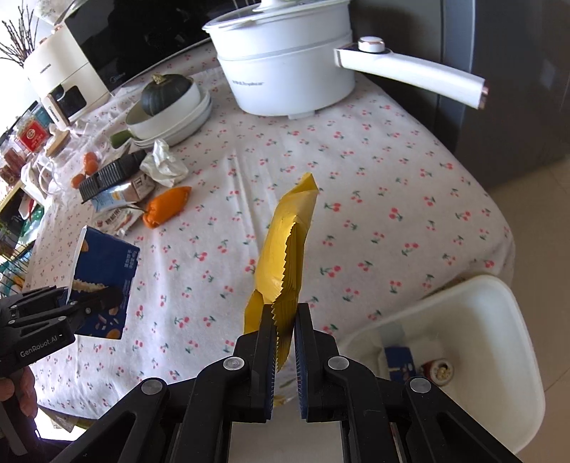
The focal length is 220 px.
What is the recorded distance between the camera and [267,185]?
0.977 feet

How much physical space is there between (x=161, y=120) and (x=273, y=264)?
41.4 centimetres

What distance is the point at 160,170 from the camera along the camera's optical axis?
1.060 feet

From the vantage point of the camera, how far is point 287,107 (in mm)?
363

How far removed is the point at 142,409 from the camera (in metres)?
0.05

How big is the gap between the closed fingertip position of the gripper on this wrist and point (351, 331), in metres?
0.09

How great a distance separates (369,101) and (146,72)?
517 mm

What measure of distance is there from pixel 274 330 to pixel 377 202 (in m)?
0.20

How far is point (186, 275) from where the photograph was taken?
251 mm

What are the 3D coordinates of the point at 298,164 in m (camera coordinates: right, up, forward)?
(0.020, 0.094, 0.308)

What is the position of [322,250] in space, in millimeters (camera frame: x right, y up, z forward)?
(38, -15, 229)

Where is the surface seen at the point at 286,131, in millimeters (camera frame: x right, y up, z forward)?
(5, 167, 361)

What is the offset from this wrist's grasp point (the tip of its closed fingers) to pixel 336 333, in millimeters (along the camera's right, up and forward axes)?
(44, -46, 57)

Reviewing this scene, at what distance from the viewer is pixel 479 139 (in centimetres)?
31.6

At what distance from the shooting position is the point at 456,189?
228 mm

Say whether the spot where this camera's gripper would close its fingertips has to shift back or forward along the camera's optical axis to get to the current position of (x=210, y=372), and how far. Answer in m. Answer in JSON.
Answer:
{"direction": "back", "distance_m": 0.062}

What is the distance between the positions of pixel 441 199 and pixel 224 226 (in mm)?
252

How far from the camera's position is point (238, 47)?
287 millimetres

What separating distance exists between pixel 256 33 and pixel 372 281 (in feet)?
1.17

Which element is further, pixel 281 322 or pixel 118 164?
pixel 118 164

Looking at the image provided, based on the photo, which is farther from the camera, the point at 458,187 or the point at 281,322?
the point at 458,187

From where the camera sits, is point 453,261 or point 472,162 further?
point 472,162

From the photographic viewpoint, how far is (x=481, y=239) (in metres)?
0.19

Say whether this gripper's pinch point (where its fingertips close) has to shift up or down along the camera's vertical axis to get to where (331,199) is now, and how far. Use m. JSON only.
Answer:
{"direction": "up", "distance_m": 0.076}

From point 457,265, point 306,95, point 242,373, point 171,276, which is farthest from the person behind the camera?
point 306,95

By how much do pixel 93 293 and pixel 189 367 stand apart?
0.375 feet

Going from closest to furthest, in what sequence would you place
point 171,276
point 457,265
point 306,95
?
point 457,265, point 171,276, point 306,95
